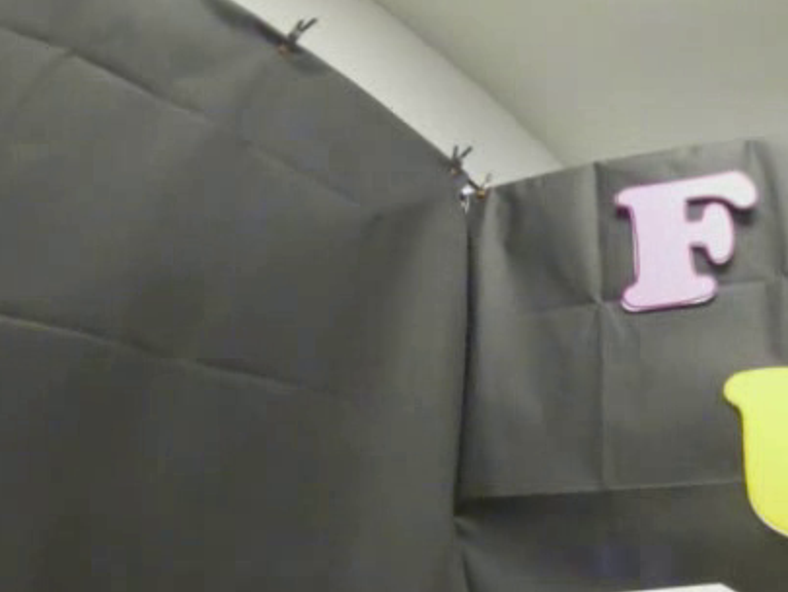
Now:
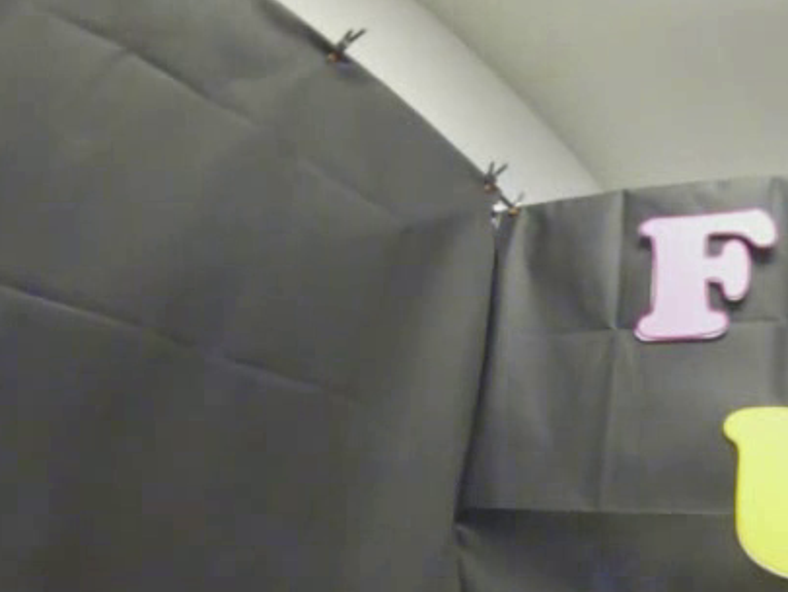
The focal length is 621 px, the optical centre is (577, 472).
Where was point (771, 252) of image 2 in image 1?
[752, 212]
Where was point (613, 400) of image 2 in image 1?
[606, 373]
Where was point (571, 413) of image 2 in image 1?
[562, 392]
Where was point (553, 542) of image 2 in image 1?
[559, 526]
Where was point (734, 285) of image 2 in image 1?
[718, 248]
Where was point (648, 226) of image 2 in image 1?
[624, 196]
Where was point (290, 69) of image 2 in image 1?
[242, 61]
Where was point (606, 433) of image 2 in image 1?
[601, 409]
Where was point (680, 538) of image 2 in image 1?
[690, 510]
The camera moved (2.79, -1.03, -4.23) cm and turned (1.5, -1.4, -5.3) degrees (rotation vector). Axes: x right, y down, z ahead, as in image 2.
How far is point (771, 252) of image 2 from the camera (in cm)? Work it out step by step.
Same point in image 1: (752, 212)
Lens distortion: too large to triangulate
Depth ~ 117.5 cm
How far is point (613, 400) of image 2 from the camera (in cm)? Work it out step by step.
Same point in image 1: (606, 373)
Lens distortion: too large to triangulate
Depth ~ 122.3 cm
